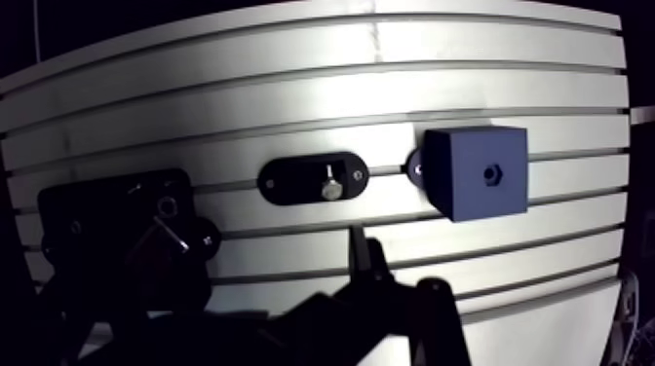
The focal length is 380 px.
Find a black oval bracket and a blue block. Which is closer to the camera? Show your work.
Black oval bracket: at (285, 182), depth ≈ 34.4 cm
Blue block: at (474, 157), depth ≈ 28.4 cm
Comparison: 28.4 < 34.4
Closer to the camera: blue block
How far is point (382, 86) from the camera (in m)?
0.339
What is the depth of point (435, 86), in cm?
34.0
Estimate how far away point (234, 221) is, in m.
0.364
